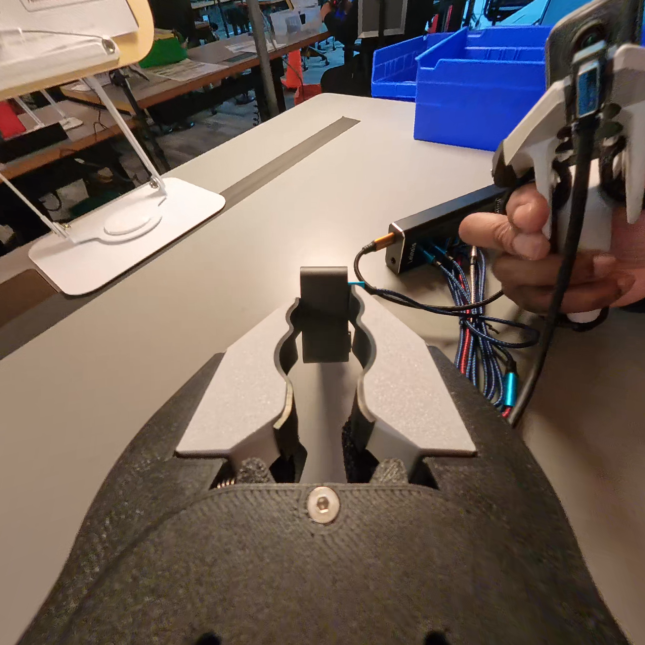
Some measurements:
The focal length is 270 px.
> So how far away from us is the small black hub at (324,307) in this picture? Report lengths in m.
Approximately 0.137 m
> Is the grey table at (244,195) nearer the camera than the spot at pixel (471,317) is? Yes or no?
No
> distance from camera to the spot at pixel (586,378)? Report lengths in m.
Approximately 0.198 m
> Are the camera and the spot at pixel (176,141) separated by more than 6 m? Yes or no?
No
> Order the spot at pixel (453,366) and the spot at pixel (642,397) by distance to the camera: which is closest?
The spot at pixel (453,366)
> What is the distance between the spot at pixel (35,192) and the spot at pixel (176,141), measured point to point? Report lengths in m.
Approximately 2.410 m
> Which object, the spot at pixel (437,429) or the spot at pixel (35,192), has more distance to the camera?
The spot at pixel (35,192)
